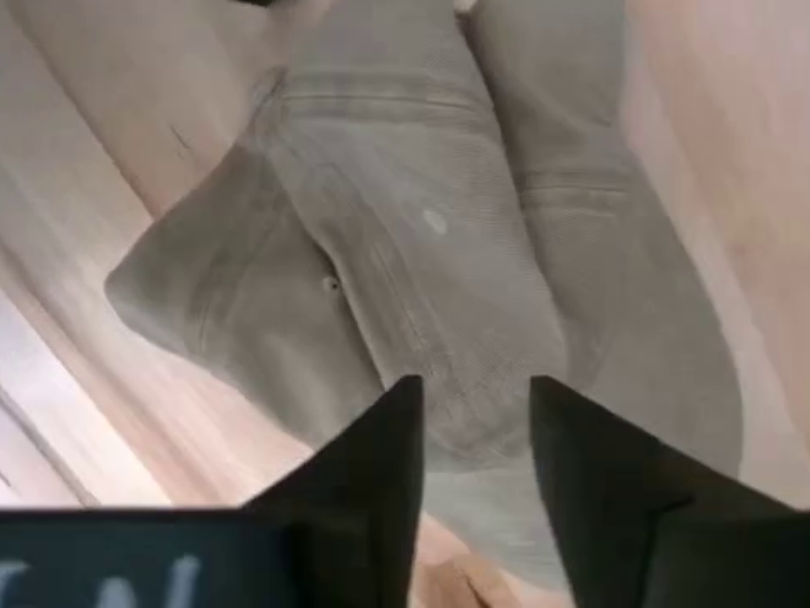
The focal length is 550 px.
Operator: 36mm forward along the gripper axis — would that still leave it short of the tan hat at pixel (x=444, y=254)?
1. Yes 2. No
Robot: 1
